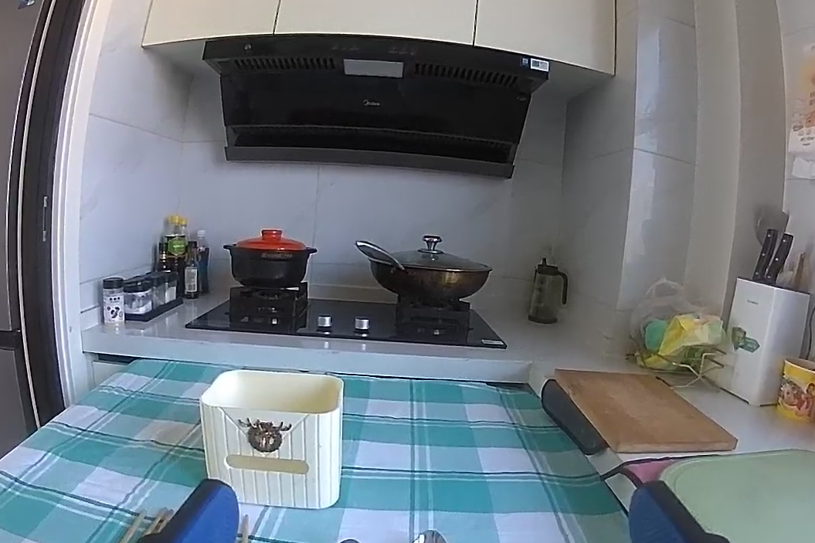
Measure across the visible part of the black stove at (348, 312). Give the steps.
Real size ≈ 71.2 cm
Endpoints: (222, 304), (486, 322)
Apparent size = √((486 − 222)² + (322 − 304)²) = 265 px
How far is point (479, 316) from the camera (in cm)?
138.1
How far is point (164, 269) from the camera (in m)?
1.244
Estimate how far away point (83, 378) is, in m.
0.895
